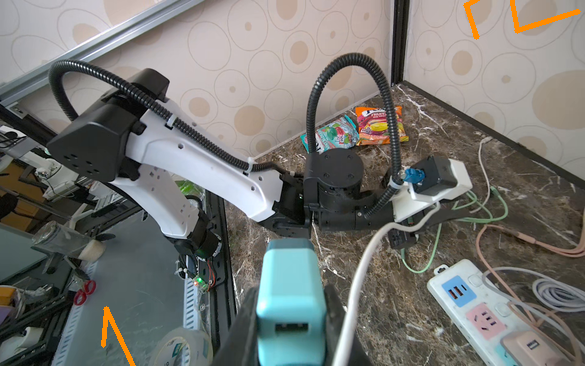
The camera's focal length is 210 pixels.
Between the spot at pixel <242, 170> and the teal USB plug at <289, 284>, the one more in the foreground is the teal USB plug at <289, 284>.
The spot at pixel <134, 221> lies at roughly 736 mm from the camera.
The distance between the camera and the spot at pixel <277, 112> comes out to 709 mm.
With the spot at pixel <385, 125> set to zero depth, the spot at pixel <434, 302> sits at -225 mm.
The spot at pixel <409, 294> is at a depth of 367 mm.
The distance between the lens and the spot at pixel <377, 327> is 356 mm.
